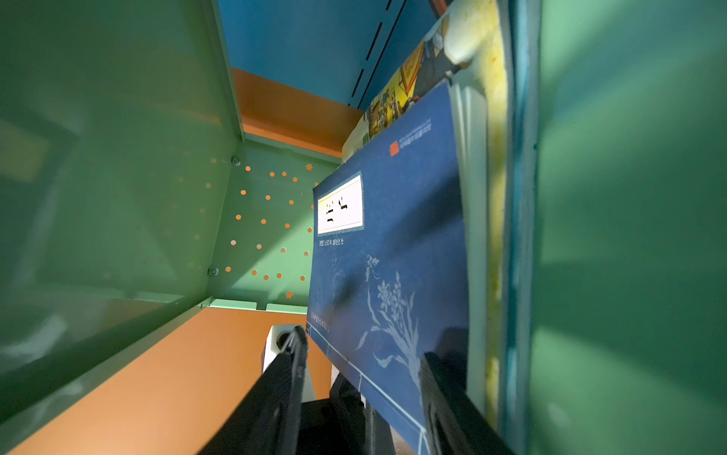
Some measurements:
Compute the depth of the yellow illustrated book seen at (393, 98) in camera coordinates.
Depth: 17.8 cm.
How far away does the point at (463, 179) sit from the point where this was shot?
Depth: 9.4 cm.
closer one? the navy book seen at (393, 236) / the point at (652, 411)
The nearer one is the point at (652, 411).
How far away from the viewer does the point at (564, 398) sit?
Close to 7.2 cm.
Which is farther away in this picture, the point at (373, 305) or the point at (440, 162)?
It's the point at (373, 305).
Report the point-to-point distance between the yellow illustrated book seen at (393, 98) and the navy book seen at (393, 236).
They're about 10.0 cm apart.
How much distance lies between the point at (463, 179) and the point at (564, 398), point to point?
I'd say 6.8 cm.
